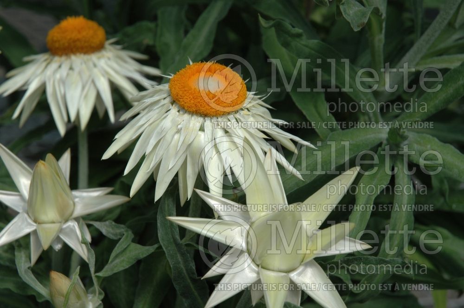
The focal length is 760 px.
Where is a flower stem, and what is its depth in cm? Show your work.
Location: (82, 159)
Edges: (79, 127), (82, 188)
Size in pixels = sqrt((82 - 79)**2 + (188 - 127)**2) = 61 px
Real size ~ 2.0 cm
Depth = focal length * real size / size in pixels = 760 * 2.0 / 61 = 24.9 cm
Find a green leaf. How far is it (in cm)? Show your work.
Location: (322, 54)
Edges: (261, 18), (378, 118)
Size in pixels = sqrt((378 - 261)**2 + (118 - 18)**2) = 154 px
Real size ~ 4.6 cm
Depth = focal length * real size / size in pixels = 760 * 4.6 / 154 = 22.7 cm
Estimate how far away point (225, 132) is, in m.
0.187
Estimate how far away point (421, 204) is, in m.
0.245
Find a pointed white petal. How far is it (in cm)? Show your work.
Location: (215, 229)
Edges: (166, 217), (245, 238)
Size in pixels = sqrt((245 - 166)**2 + (238 - 217)**2) = 82 px
Real size ~ 1.9 cm
Depth = focal length * real size / size in pixels = 760 * 1.9 / 82 = 17.6 cm
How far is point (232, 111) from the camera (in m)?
0.189
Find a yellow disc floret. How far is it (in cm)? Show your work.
Location: (208, 89)
Edges: (169, 85), (246, 93)
Size in pixels = sqrt((246 - 169)**2 + (93 - 85)**2) = 77 px
Real size ~ 1.9 cm
Depth = focal length * real size / size in pixels = 760 * 1.9 / 77 = 18.8 cm
